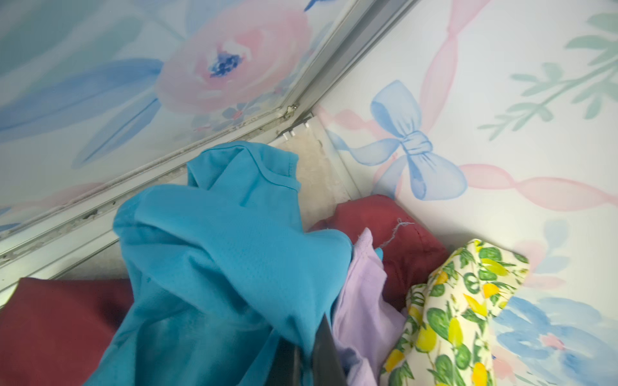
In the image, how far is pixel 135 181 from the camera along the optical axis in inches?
9.15

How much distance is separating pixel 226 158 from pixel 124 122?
3.25 inches

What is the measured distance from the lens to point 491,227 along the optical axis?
0.777ft

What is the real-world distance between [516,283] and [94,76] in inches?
15.20

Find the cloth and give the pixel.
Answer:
[227,250]

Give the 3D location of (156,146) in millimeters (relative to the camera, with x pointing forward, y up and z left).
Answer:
(214, 47, 146)

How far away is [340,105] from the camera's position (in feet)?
0.965

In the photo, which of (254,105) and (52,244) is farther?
(254,105)

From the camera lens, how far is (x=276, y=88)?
0.859 feet

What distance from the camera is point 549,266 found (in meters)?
0.218

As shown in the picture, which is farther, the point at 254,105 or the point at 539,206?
the point at 254,105

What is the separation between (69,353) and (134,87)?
0.527 ft

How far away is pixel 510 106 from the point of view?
180mm

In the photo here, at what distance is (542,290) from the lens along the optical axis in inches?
9.18

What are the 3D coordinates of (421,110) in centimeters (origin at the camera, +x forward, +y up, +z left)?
(22.8, 8.6, -12.4)

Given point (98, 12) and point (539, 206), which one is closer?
point (98, 12)

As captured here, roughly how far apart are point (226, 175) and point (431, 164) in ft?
0.739

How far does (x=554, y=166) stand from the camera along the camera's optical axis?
0.179 meters
